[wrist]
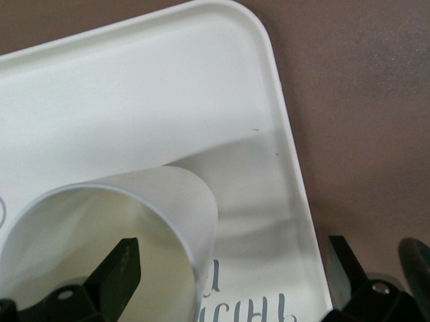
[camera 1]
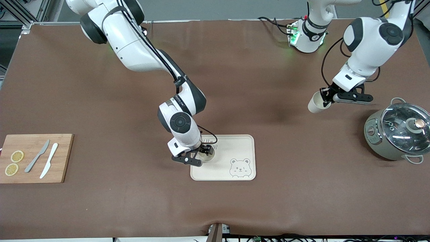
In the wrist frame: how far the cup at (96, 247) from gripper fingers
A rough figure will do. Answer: 7 centimetres
